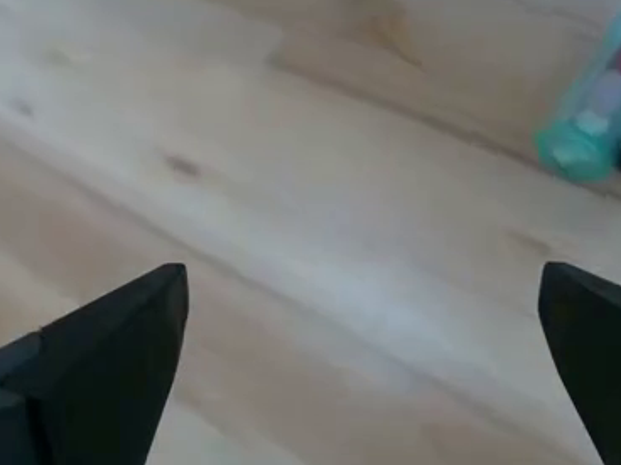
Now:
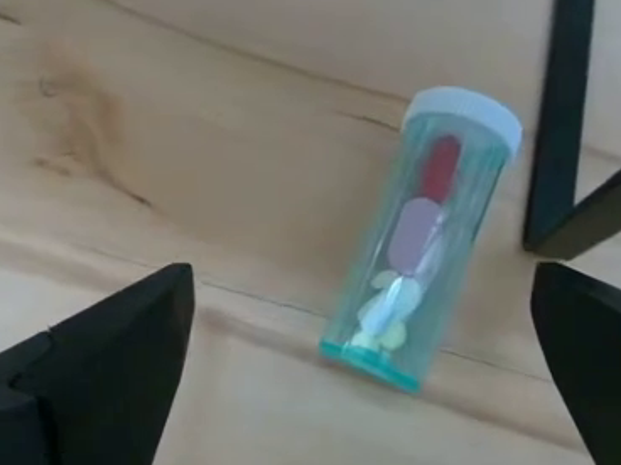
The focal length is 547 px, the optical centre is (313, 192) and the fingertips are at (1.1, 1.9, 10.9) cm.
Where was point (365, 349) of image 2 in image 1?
[585, 131]
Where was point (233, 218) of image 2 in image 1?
[475, 78]
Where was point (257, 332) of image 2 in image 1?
[488, 139]
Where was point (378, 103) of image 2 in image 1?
[582, 24]
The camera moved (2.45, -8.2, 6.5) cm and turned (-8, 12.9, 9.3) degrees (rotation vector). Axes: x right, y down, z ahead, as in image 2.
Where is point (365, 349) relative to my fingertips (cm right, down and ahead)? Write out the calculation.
Match in image 1: (585, 131)
Lens distortion: small
Corrected for the turn = (585, 131) rotated by (8, -12.9, -9.3) degrees = (432, 28)
Parallax in y = 28 - 349 = -321 px
Pixels from centre = 28 - 192 = -164 px
Depth = (focal length × move down - pixels from centre × move ahead) / parallax = (547 × (-8.2) - (-164) × 6.5) / (-321) = (-4485.4 - (-1066)) / (-321) = -3419.4 / (-321) = 10.7 cm
Right of the camera = (x - centre x) × depth / focal length = (365 - 313) × 10.7 / 547 = 1.0 cm
Down from the camera = (y - centre y) × depth / focal length = (349 - 192) × 10.7 / 547 = 3.1 cm
Offset = (right, down, depth) - fingertips = (1.0, 3.1, 10.7) - (1.1, 1.9, 10.9) = (-0.1, 1.2, -0.2) cm
Between the fingers? maybe
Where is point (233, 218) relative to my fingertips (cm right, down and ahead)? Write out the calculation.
Match in image 1: (475, 78)
Lens distortion: small
Corrected for the turn = (475, 78) rotated by (8, -12.9, -9.3) degrees = (325, -14)
Parallax in y = -14 - 218 = -232 px
Pixels from centre = -14 - 192 = -206 px
Depth = (focal length × move down - pixels from centre × move ahead) / parallax = (547 × (-8.2) - (-206) × 6.5) / (-232) = (-4485.4 - (-1339)) / (-232) = -3146.4 / (-232) = 13.6 cm
Right of the camera = (x - centre x) × depth / focal length = (233 - 313) × 13.6 / 547 = -2.0 cm
Down from the camera = (y - centre y) × depth / focal length = (218 - 192) × 13.6 / 547 = 0.6 cm
Offset = (right, down, depth) - fingertips = (-2.0, 0.6, 13.6) - (1.1, 1.9, 10.9) = (-3.1, -1.3, 2.7) cm
Between the fingers? no
